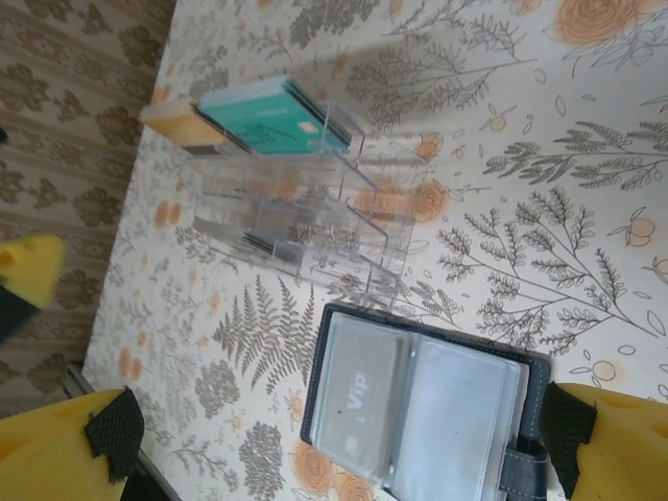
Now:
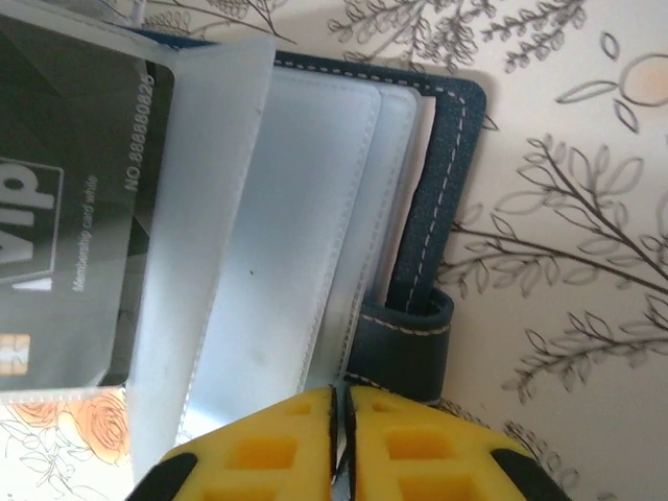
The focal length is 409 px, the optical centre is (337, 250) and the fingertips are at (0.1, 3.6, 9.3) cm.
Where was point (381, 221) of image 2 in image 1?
[511, 416]
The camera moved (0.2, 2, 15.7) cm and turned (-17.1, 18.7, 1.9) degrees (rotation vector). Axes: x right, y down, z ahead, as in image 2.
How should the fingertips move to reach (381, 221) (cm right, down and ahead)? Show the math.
Match in image 1: (511, 416)
Lens distortion: small
Without the rotation = (511, 416) rotated by (17.1, -18.7, -1.9) degrees = (364, 275)
Shift in y = 275 − 221 = 54 px
Pixels from centre = 275 − 250 = 25 px
Depth = (focal length × move down − pixels from centre × move ahead) ÷ shift = (409 × 2 − 25 × 15.7) ÷ 54 = (818 − 392.5) ÷ 54 = 425.5 ÷ 54 = 7.9 cm
Right of the camera = (x − centre x) × depth ÷ focal length = (381 − 337) × 7.9 ÷ 409 = 0.8 cm
Down from the camera = (y − centre y) × depth ÷ focal length = (221 − 250) × 7.9 ÷ 409 = -0.6 cm
Offset = (right, down, depth) − fingertips = (0.8, -0.6, 7.9) − (0.1, 3.6, 9.3) = (0.7, -4.2, -1.4) cm
Would closing now pinch that exact spot? no
